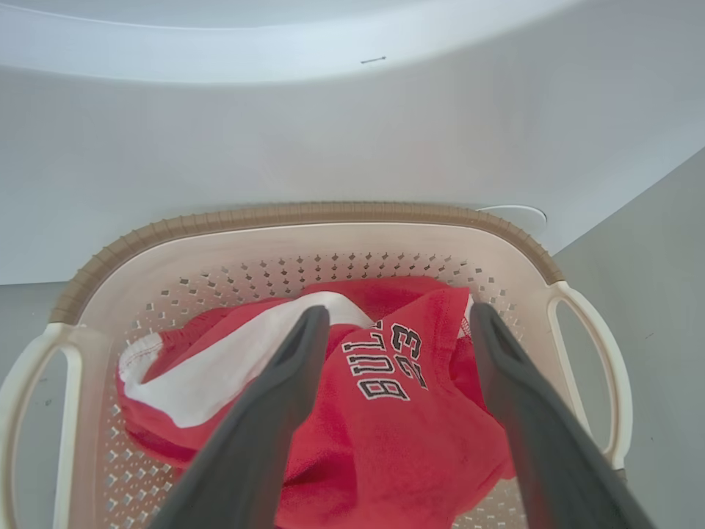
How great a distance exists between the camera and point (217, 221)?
236 mm

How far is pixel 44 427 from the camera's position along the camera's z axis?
0.296 meters

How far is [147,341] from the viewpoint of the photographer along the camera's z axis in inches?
9.12

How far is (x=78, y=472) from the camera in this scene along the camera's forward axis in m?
0.174

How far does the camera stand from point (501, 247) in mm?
272

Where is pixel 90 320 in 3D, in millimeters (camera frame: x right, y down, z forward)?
(-137, 30, 201)

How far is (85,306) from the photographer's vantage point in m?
0.199

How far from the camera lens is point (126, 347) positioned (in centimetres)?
22.3

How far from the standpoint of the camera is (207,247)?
0.229 metres

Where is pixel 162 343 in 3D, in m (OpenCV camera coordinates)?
(-0.117, 0.050, 0.234)

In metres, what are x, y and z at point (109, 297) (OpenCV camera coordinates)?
(-0.135, 0.018, 0.212)

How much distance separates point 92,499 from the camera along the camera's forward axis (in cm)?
17.5
